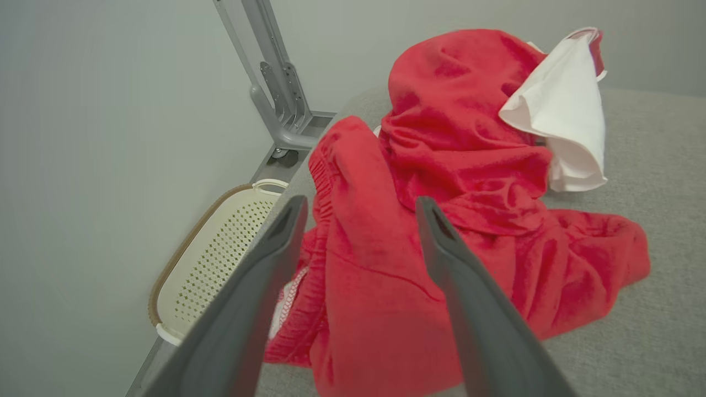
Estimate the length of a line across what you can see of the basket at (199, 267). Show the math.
Real size ≈ 32.1 cm
Endpoints: (155, 327), (265, 179)
Size in pixels = √((265 − 155)² + (327 − 179)²) = 184 px
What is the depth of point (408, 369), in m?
0.111
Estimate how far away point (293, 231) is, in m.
0.086
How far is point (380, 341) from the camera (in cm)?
11.0
